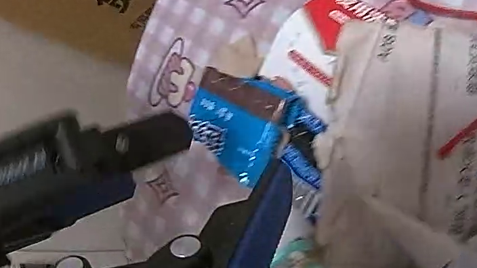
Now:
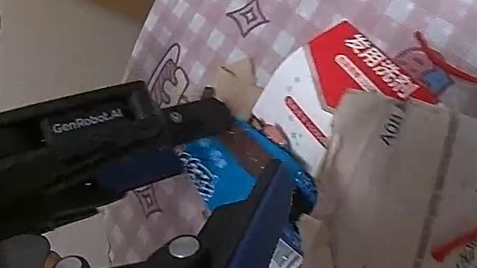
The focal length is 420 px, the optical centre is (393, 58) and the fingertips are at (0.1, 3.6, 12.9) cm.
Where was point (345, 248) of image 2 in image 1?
[358, 167]
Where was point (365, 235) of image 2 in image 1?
[375, 151]
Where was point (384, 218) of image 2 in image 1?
[390, 132]
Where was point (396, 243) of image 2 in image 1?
[403, 152]
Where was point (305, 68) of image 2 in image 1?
[304, 24]
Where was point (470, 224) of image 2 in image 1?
[467, 121]
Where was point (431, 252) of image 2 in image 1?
[436, 153]
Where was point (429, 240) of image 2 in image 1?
[432, 143]
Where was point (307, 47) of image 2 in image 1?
[303, 8]
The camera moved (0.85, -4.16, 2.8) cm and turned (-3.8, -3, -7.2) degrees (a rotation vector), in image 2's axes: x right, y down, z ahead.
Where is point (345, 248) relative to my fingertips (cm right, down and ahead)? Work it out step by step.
Match in image 1: (358, 167)
Lens distortion: too large to triangulate
Depth ≈ 14.8 cm
Right of the camera ≈ -1.8 cm
Down from the camera ≈ 7.3 cm
Offset = (right, down, depth) − fingertips = (-1.8, 7.3, 14.8) − (0.1, 3.6, 12.9) = (-1.9, 3.7, 1.9) cm
Would the fingertips close on that exact spot? no
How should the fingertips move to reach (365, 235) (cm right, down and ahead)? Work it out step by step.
Match in image 1: (375, 151)
Lens distortion: too large to triangulate
Depth ≈ 14.7 cm
Right of the camera ≈ -1.0 cm
Down from the camera ≈ 6.7 cm
Offset = (right, down, depth) − fingertips = (-1.0, 6.7, 14.7) − (0.1, 3.6, 12.9) = (-1.1, 3.1, 1.8) cm
Would the fingertips close on that exact spot? no
